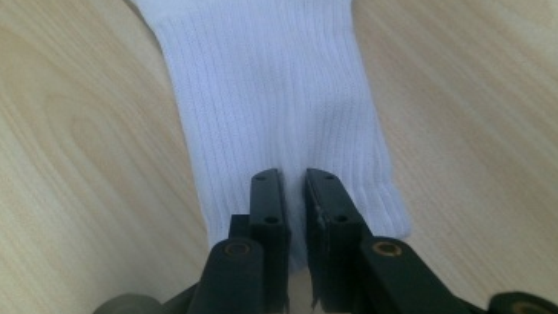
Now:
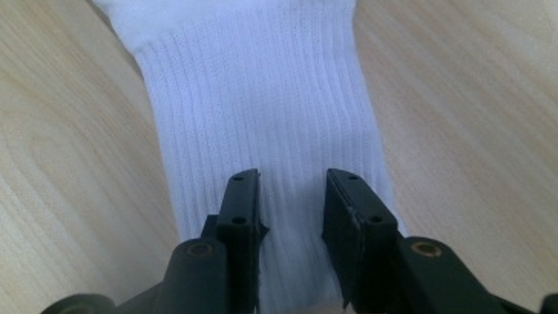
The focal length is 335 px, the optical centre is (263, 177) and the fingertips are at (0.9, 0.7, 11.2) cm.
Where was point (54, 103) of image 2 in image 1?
[92, 88]
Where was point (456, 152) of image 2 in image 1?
[463, 129]
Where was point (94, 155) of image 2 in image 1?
[128, 134]
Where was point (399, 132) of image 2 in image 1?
[409, 111]
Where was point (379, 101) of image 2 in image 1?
[390, 83]
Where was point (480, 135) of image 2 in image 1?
[486, 113]
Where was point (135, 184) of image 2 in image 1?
[166, 161]
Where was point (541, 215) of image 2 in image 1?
[547, 187]
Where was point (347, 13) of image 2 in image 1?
out of view
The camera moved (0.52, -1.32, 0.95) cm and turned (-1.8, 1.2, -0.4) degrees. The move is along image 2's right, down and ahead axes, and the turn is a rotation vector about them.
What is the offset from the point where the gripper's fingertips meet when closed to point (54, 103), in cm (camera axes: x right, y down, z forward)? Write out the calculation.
Same point in image 1: (92, 88)
Lens distortion: small
Corrected for the turn = (92, 88) rotated by (1.8, -1.2, 0.4) degrees = (82, 74)
Parallax in y = 74 - 103 = -29 px
Pixels from centre = 74 - 177 = -103 px
Depth = (focal length × move down - pixels from centre × move ahead) / parallax = (335 × (-1.32) - (-103) × 0.95) / (-29) = (-442.2 - (-97.85)) / (-29) = -344.35 / (-29) = 11.9 cm
Right of the camera = (x - centre x) × depth / focal length = (54 - 263) × 11.9 / 335 = -7.4 cm
Down from the camera = (y - centre y) × depth / focal length = (103 - 177) × 11.9 / 335 = -2.6 cm
Offset = (right, down, depth) - fingertips = (-7.4, -2.6, 11.9) - (0.9, 0.7, 11.2) = (-8.3, -3.3, 0.7) cm
Would closing now pinch that exact spot? no
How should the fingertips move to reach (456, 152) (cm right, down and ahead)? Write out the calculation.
Same point in image 1: (463, 129)
Lens distortion: small
Corrected for the turn = (463, 129) rotated by (1.8, -1.2, 0.4) degrees = (455, 120)
Parallax in y = 120 - 152 = -32 px
Pixels from centre = 120 - 177 = -57 px
Depth = (focal length × move down - pixels from centre × move ahead) / parallax = (335 × (-1.32) - (-57) × 0.95) / (-32) = (-442.2 - (-54.15)) / (-32) = -388.05 / (-32) = 12.1 cm
Right of the camera = (x - centre x) × depth / focal length = (456 - 263) × 12.1 / 335 = 7.0 cm
Down from the camera = (y - centre y) × depth / focal length = (152 - 177) × 12.1 / 335 = -0.9 cm
Offset = (right, down, depth) - fingertips = (7.0, -0.9, 12.1) - (0.9, 0.7, 11.2) = (6.1, -1.6, 0.9) cm
Would closing now pinch that exact spot? no
